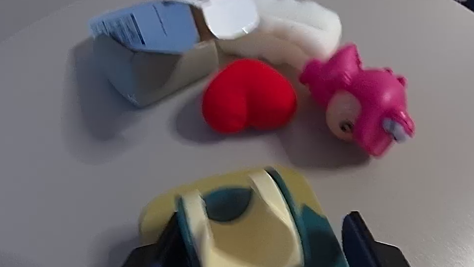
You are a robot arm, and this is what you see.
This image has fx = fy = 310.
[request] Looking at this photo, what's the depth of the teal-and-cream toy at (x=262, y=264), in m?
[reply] 0.084 metres
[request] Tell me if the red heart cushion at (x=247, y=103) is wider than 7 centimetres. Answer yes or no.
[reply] No
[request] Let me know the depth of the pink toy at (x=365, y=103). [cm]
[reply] 12.7 centimetres
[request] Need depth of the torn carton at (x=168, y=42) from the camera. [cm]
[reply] 12.4 centimetres
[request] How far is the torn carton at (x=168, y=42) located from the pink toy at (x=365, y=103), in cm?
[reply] 9.0 centimetres
